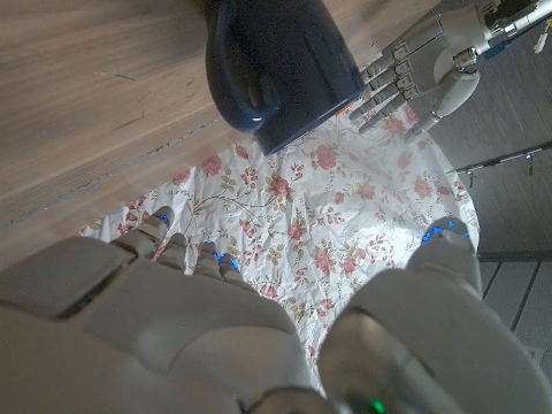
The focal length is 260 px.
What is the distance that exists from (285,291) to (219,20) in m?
0.67

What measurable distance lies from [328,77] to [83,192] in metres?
0.35

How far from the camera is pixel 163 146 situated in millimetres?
374

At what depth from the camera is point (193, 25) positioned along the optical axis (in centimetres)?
18.9

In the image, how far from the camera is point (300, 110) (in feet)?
0.54

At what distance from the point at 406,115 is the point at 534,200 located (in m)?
1.32

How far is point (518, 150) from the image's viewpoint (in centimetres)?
172.9

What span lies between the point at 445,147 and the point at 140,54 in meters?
2.16

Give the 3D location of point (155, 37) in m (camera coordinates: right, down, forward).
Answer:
(-0.084, -0.109, 0.174)

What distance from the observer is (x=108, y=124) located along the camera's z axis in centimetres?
22.7

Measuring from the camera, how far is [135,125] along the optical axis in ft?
0.86

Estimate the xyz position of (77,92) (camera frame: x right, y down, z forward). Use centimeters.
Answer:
(-14.0, -7.5, 16.7)

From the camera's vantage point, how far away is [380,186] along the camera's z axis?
947 mm

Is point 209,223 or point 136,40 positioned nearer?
point 136,40

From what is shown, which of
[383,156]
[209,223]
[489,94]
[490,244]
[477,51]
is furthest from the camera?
[490,244]

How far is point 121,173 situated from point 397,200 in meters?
0.90

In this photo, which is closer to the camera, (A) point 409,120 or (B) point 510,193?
(A) point 409,120

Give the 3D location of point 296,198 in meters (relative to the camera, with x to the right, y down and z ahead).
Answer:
(0.054, -0.023, 0.776)

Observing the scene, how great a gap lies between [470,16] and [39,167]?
0.54 m

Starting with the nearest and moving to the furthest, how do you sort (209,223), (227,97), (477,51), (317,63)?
(227,97) → (317,63) → (477,51) → (209,223)

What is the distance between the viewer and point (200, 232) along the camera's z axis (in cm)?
64.4

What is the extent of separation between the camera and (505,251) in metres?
2.05

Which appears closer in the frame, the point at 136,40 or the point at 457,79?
the point at 136,40
